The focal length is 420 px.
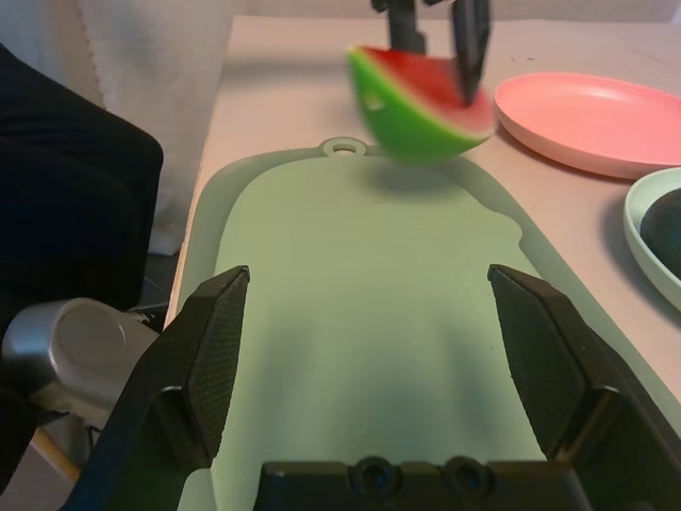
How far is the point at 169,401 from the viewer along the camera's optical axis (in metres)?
0.08

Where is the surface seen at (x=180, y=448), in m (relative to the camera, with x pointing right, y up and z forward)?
(-0.031, -0.039, 0.084)

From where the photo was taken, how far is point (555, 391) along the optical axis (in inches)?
3.51

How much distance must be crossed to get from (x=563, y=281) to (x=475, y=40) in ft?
0.48

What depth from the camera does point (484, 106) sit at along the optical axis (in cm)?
26.0

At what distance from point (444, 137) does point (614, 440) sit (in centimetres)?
18.2

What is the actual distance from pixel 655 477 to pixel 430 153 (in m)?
0.20

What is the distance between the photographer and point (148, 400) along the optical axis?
75mm

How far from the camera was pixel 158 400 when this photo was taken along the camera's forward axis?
77 millimetres

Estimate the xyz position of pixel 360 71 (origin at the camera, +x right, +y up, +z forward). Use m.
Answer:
(0.013, 0.093, 0.211)

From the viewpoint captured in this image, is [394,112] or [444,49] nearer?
[394,112]

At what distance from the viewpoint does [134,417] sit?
72 mm

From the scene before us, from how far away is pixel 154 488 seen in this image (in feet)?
0.24

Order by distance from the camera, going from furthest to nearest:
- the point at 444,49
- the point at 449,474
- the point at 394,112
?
the point at 444,49 > the point at 394,112 > the point at 449,474

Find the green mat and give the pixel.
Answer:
(372, 320)

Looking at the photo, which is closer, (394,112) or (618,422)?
(618,422)

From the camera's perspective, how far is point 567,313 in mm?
96

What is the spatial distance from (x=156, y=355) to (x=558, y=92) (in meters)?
0.49
